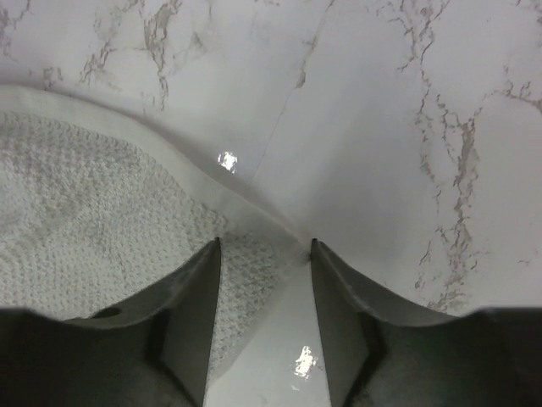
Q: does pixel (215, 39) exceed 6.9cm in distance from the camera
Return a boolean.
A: True
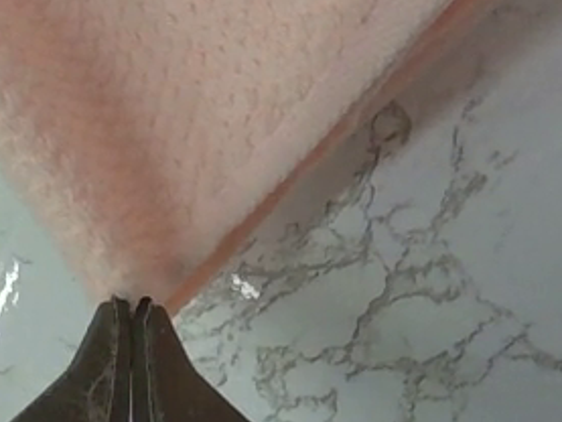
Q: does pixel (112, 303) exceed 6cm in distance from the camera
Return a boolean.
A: True
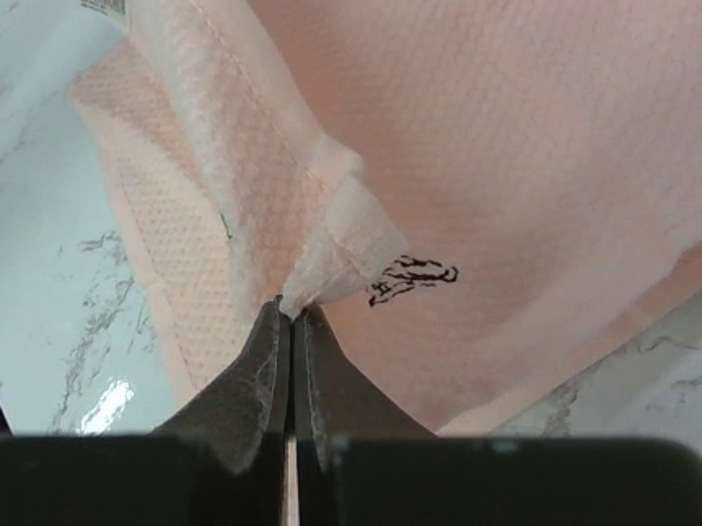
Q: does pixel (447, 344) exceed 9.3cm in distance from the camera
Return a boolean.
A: True
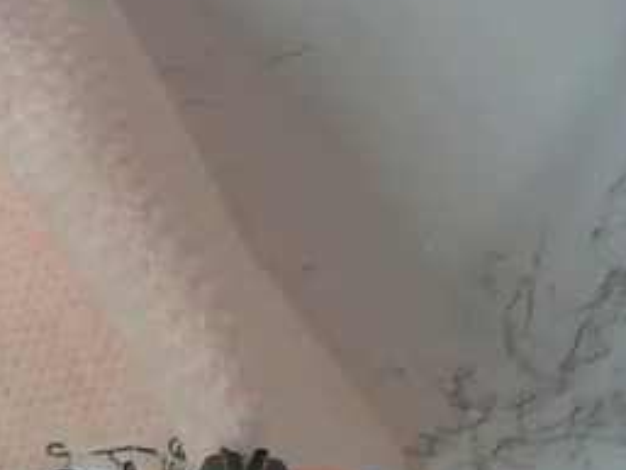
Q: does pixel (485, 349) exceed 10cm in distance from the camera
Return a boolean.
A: True
